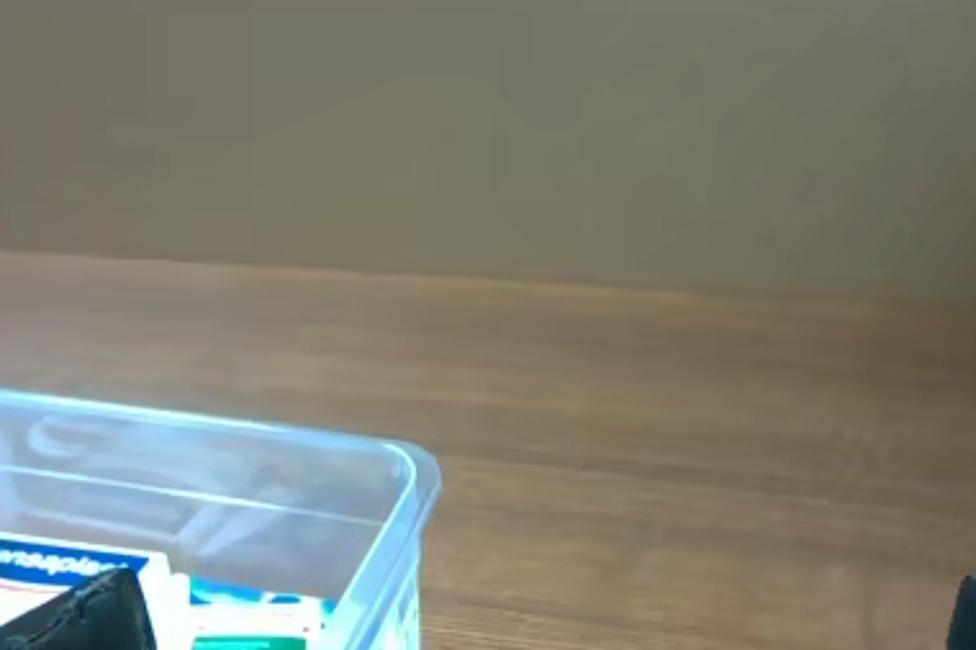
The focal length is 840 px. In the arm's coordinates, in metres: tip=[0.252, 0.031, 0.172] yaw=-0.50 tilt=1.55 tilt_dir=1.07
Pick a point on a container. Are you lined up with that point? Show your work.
Container: at (281, 507)
Spot straight below the gripper: below the image
Offset right in the image ≈ -0.107 m
Offset up in the image ≈ 0.171 m
Image right, in the arm's axes = (cos(yaw), sin(yaw)) = (cos(-0.50), sin(-0.50)) = (0.878, -0.479)
Image up, in the arm's axes = (-sin(yaw), cos(yaw)) = (0.479, 0.878)
Move = offset right × image right + offset up × image up = -0.107 × (0.878, -0.479) + 0.171 × (0.479, 0.878) = (-0.012, 0.201) m
Target = tip + move = (0.252, 0.031) + (-0.012, 0.201) = (0.240, 0.232) m
Length of the move = √((-0.012)² + 0.201²) = 0.201 m
Lined up (within 0.02 m)? 0.201 ≥ 0.02, so no
